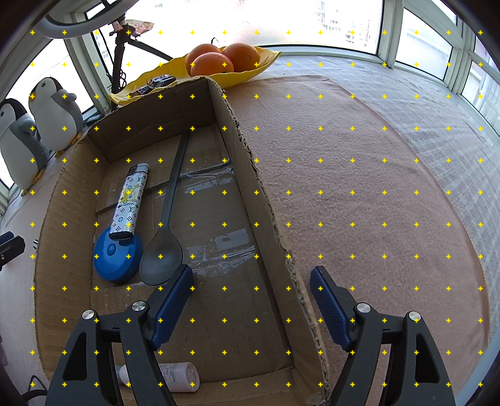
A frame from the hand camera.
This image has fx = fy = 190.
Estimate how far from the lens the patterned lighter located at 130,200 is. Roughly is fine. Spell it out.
Thirteen centimetres.
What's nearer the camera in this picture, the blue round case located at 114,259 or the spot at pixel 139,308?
The spot at pixel 139,308.
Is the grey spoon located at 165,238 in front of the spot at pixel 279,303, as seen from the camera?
No.
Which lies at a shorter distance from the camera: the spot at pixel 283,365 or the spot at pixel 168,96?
The spot at pixel 283,365.
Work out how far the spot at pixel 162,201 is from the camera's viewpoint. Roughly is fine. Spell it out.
Fifteen centimetres.
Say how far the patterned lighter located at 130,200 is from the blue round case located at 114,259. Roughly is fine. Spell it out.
Five centimetres.
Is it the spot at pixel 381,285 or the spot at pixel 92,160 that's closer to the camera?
The spot at pixel 381,285.
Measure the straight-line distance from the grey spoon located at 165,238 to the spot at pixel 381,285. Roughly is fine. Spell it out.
Sixteen centimetres.
